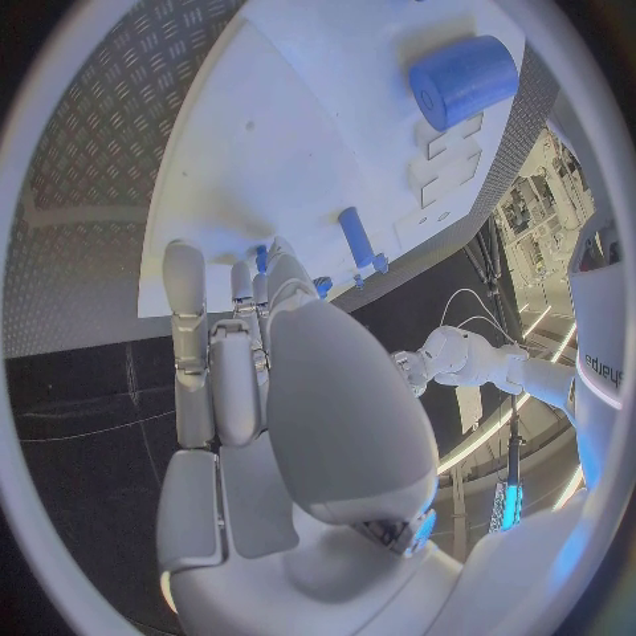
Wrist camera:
[INFO] nearer item, the spot at (219,304) vs the spot at (388,125): the spot at (388,125)
[INFO] the spot at (318,153) depth estimate: 3.4 in
[INFO] range to the spot at (192,202): 3.0 in
[INFO] estimated depth of the spot at (453,440): 34.5 in
